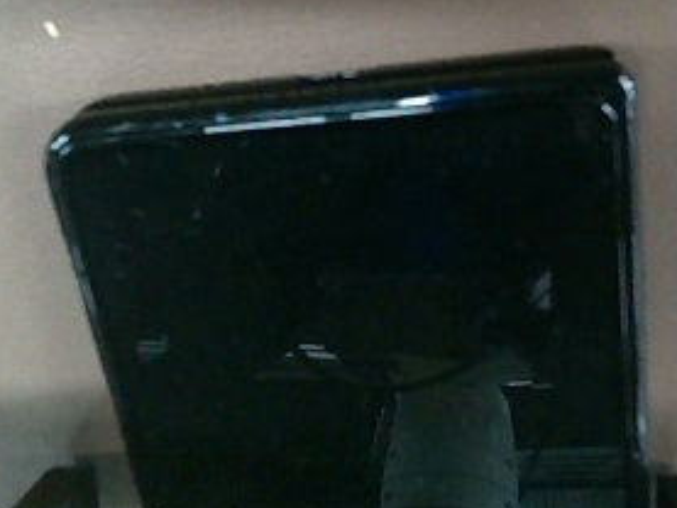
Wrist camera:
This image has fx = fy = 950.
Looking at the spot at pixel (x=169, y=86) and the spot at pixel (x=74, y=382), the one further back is the spot at pixel (x=74, y=382).
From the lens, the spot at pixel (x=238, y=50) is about twelve centimetres away.
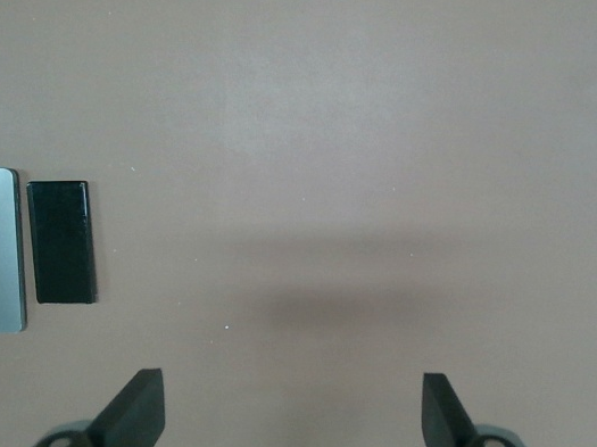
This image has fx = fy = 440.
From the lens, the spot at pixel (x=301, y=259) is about fifty-seven centimetres away.
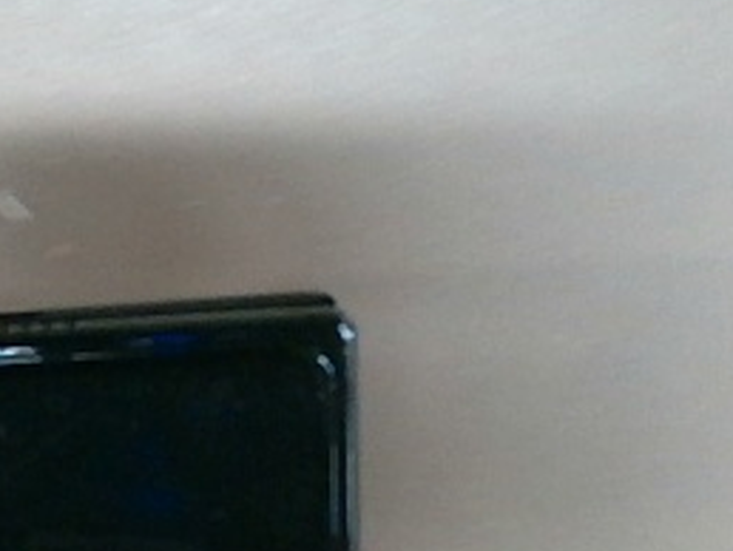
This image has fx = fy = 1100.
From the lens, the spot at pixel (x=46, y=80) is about seventeen centimetres away.
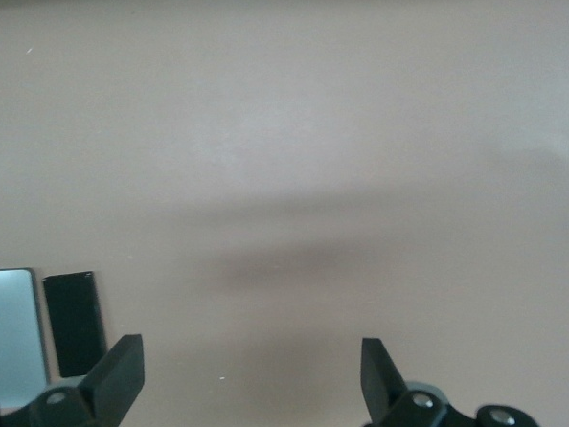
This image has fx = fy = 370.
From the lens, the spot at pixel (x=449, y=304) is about fifty-eight centimetres away.
